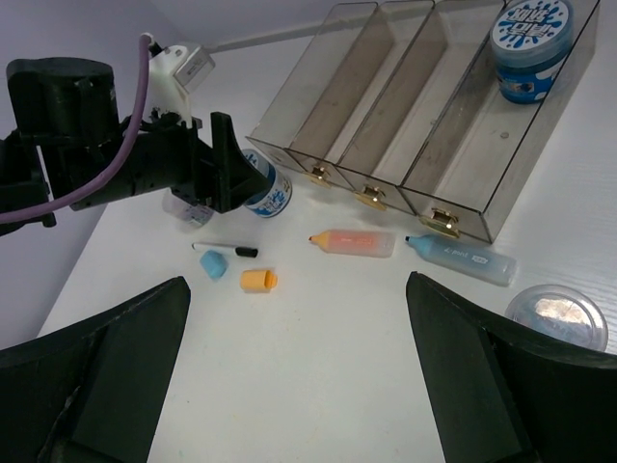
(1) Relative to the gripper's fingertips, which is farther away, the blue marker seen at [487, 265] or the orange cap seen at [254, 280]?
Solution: The orange cap.
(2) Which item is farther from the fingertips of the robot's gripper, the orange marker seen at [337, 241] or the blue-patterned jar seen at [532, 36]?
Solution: The blue-patterned jar.
